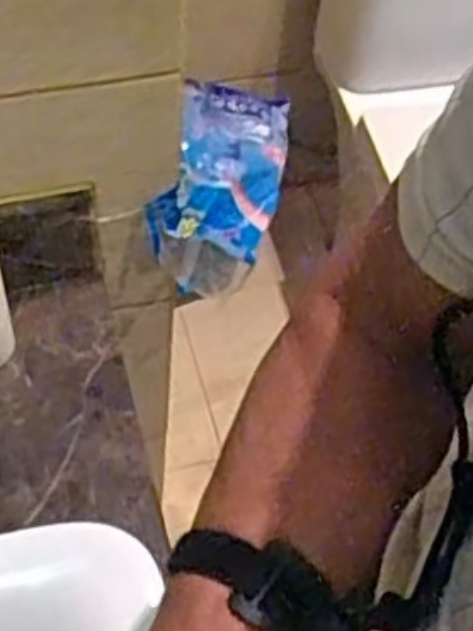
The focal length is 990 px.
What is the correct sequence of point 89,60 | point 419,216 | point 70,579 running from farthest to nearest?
point 89,60, point 70,579, point 419,216

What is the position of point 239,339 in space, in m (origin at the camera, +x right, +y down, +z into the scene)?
(0.004, 0.039, 1.634)

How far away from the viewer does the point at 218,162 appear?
91.3 cm

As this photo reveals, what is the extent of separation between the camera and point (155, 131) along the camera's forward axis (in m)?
0.79

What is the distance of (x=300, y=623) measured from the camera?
1.351 feet

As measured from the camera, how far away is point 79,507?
2.496ft

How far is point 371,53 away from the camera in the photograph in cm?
140.5

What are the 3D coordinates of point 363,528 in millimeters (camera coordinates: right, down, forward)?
(54, 92, 432)

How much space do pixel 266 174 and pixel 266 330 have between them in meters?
0.75

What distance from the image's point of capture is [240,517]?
42.2cm

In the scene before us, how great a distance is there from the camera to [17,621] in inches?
24.35

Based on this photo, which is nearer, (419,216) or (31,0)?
(419,216)

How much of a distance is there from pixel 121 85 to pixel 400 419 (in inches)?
15.58

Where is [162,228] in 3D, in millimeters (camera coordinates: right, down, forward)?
(-65, -75, 861)

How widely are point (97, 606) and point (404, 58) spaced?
1.05 m

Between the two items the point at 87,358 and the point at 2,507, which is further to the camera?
the point at 87,358

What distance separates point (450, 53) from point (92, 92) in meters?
0.90

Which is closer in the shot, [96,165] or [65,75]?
[65,75]

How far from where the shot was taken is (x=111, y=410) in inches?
31.80

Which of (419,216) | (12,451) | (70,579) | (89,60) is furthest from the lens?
(12,451)

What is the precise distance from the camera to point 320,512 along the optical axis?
1.391 feet

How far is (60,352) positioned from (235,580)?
46.1 cm

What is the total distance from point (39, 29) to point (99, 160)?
0.459 feet
